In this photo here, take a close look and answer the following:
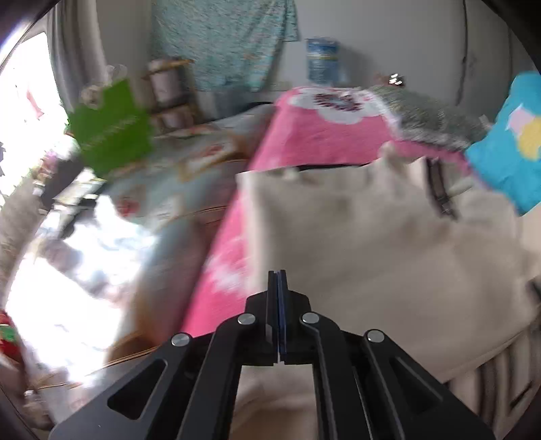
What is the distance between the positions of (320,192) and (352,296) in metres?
0.113

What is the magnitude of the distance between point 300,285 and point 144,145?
53.1 cm

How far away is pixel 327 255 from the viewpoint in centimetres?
16.9

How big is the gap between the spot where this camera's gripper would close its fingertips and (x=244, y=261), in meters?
0.061

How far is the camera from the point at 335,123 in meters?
0.360

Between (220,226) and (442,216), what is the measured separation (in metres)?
0.264

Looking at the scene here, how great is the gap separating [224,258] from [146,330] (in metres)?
0.112

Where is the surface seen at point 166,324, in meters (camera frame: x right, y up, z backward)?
(-0.103, -0.098, -0.174)

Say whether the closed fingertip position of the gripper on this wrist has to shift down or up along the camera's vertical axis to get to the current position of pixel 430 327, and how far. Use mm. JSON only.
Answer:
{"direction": "down", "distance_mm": 49}

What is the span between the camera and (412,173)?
0.750ft

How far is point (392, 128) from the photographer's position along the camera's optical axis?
1.133ft

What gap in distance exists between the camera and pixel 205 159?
13.27 inches

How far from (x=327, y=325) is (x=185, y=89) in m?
2.014

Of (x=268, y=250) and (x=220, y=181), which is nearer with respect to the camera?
(x=268, y=250)

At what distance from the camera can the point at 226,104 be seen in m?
1.613

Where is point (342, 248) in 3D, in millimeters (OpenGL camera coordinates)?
(63, -19, -172)

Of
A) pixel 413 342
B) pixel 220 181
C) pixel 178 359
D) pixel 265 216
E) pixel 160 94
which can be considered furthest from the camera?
pixel 160 94

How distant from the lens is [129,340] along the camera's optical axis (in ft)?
0.495

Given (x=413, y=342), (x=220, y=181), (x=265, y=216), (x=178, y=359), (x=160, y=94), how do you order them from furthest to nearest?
1. (x=160, y=94)
2. (x=220, y=181)
3. (x=265, y=216)
4. (x=413, y=342)
5. (x=178, y=359)

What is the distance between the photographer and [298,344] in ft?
0.225

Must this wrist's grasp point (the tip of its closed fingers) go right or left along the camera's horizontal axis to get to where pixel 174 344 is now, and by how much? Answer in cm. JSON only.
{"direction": "left", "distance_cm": 3.4}

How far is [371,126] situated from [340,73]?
138.7 cm

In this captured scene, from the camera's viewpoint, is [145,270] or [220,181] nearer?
[145,270]

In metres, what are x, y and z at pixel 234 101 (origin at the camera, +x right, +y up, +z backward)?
(-0.306, 1.110, -1.593)

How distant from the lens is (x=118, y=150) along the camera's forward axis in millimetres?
423

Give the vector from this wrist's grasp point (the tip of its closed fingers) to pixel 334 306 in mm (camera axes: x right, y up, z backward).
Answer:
(49, -25, -13)

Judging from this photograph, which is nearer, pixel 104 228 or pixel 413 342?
pixel 413 342
